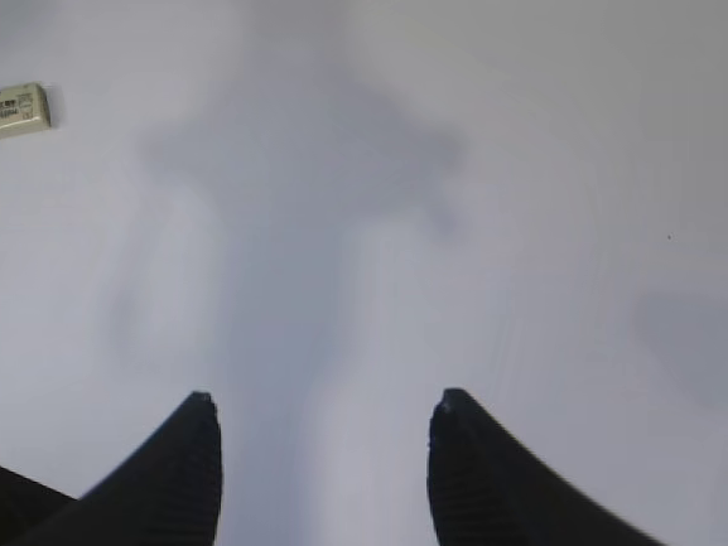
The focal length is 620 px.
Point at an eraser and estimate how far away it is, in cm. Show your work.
Location: (13, 110)
Edge pixels: (10, 87), (19, 134)
Apparent size = √((19 − 10)² + (134 − 87)²) = 48 px
True size ≈ 2.4 cm
Distance from the camera = focal length × true size ÷ apparent size = 620 × 2.4 ÷ 48 = 31.0 cm
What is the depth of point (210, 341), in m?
0.335
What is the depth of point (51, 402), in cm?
33.6
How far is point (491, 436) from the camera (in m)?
0.096
